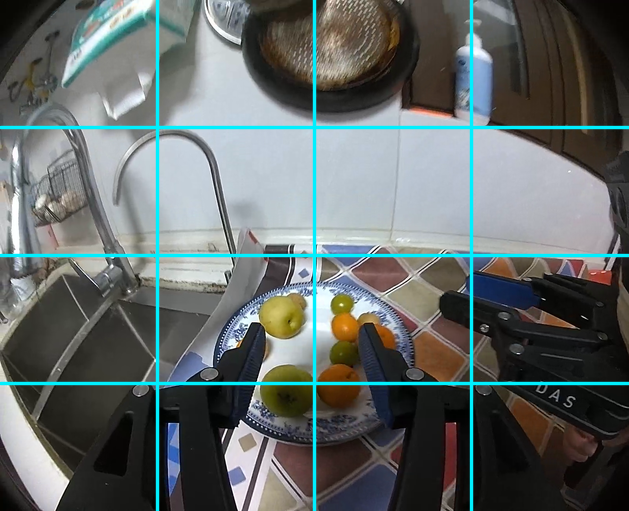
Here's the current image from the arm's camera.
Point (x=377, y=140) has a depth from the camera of 11.2 in.
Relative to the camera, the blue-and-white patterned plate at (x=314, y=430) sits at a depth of 6.7 in.
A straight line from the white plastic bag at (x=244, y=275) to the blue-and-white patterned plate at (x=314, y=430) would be 8.3 in long.
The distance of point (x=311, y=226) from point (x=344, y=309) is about 5.9 in.
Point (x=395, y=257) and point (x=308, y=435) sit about 10.7 in from each other.
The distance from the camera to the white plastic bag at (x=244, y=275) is 12.3 in.
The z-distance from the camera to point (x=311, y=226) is 14.7 in.
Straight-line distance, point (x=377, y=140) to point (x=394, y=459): 14.2 in.
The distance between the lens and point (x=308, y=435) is 6.5 in.
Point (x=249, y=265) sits 12.9 in from the camera.
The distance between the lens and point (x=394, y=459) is 5.9 in.
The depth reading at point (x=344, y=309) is 11.2 in.
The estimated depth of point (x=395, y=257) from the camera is 13.7 in.
